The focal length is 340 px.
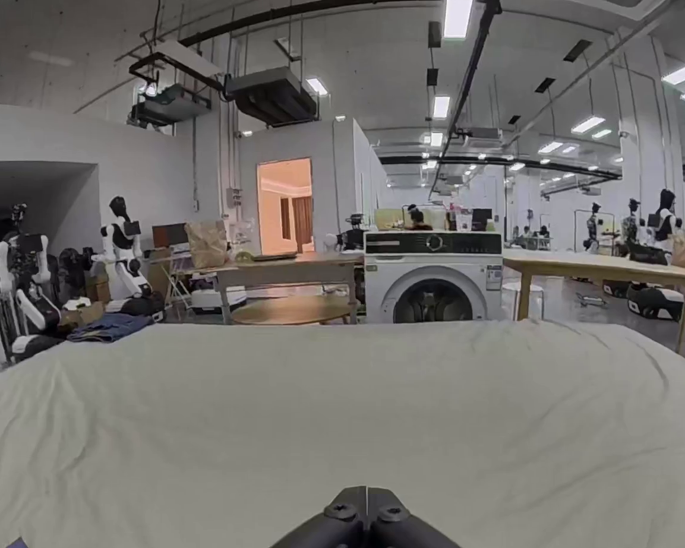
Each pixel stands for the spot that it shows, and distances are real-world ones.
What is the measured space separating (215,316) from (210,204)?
301.7 centimetres

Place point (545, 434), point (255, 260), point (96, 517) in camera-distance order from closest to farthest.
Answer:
1. point (96, 517)
2. point (545, 434)
3. point (255, 260)

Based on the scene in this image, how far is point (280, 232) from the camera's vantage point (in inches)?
283.16

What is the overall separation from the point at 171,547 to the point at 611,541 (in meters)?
0.425

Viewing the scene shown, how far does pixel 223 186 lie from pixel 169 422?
6336 millimetres

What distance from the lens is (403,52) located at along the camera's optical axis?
6.854 meters

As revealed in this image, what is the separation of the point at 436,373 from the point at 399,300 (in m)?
0.834

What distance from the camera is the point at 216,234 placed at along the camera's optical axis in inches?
65.83

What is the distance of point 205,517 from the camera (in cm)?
26.6

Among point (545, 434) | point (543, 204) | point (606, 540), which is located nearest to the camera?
point (606, 540)

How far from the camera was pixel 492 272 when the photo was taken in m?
1.311

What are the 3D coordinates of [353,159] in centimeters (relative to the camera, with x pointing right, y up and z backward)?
(19.0, 220.3, -629.7)

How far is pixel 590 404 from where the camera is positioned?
0.420 metres

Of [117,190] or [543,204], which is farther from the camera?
[543,204]

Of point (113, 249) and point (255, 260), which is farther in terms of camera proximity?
point (113, 249)

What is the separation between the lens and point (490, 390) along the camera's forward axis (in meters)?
0.510

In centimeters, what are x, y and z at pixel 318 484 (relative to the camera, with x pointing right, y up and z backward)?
(-3.0, -22.8, -32.0)

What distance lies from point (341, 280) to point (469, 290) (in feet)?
2.070

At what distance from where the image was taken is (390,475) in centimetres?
32.8

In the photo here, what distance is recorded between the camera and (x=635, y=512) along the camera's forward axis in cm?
19.2

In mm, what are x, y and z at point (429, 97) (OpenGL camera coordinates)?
(1949, 4298, -7335)

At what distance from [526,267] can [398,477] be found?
1215 millimetres

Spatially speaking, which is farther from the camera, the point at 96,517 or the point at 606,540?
the point at 96,517
